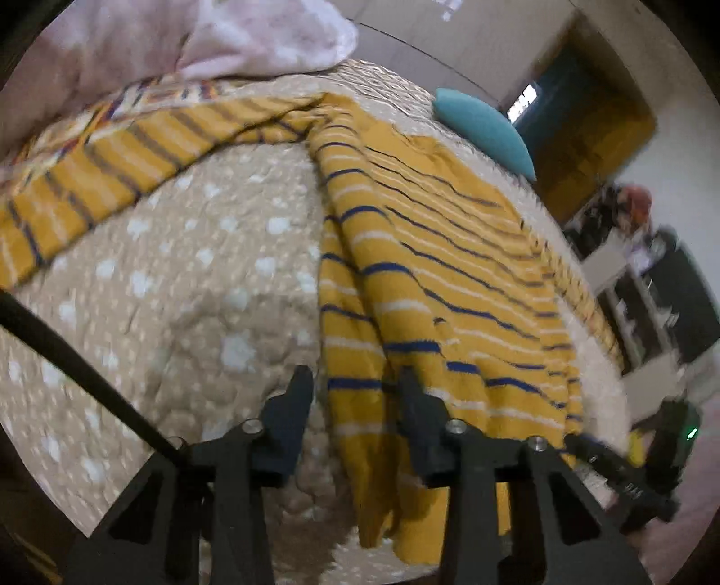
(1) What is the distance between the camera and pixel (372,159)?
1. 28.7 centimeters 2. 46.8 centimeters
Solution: 1.
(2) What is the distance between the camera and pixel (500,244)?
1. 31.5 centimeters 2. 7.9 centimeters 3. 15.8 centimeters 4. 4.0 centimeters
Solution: 1.
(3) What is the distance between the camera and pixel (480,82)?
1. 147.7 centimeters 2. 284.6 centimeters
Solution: 1.
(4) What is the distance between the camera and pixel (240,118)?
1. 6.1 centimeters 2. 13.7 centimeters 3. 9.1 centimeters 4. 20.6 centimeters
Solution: 4.
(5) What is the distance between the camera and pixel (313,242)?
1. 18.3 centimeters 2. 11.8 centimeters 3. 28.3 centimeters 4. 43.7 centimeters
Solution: 1.
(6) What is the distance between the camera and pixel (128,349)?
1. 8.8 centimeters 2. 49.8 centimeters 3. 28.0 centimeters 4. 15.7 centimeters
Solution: 1.
